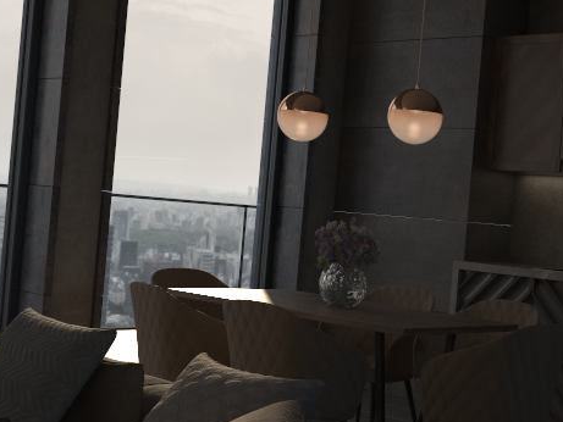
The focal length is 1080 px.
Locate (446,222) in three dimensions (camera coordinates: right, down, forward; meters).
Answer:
(1.07, 0.08, 6.93)

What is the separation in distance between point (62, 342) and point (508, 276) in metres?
3.69

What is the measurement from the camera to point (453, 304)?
6708 mm

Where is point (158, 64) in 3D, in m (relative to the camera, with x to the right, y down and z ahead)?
(-0.76, -0.92, 6.92)

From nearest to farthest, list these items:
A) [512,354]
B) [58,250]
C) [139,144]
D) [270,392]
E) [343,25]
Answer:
[270,392]
[512,354]
[58,250]
[139,144]
[343,25]

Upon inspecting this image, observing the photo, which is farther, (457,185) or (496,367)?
(457,185)

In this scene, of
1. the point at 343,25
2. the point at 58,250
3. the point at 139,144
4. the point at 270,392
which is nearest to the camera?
the point at 270,392

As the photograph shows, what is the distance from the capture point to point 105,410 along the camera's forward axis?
10.8 ft

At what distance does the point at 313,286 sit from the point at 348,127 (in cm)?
115

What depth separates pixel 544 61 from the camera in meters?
6.61

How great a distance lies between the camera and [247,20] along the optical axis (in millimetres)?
7388

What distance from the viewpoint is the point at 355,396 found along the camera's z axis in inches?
165

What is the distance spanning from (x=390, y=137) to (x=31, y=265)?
2.52 metres

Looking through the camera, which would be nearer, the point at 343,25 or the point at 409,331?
the point at 409,331

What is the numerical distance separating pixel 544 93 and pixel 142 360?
10.7ft

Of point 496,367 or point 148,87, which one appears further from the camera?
point 148,87

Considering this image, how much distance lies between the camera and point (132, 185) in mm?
6844

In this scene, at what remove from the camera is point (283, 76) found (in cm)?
759

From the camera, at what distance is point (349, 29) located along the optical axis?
7.67 m

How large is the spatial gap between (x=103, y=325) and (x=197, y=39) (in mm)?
1921

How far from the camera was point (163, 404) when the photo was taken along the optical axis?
3.05m

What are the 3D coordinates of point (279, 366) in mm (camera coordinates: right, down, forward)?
(-6, 576, 4018)

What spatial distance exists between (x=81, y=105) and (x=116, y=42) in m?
0.43
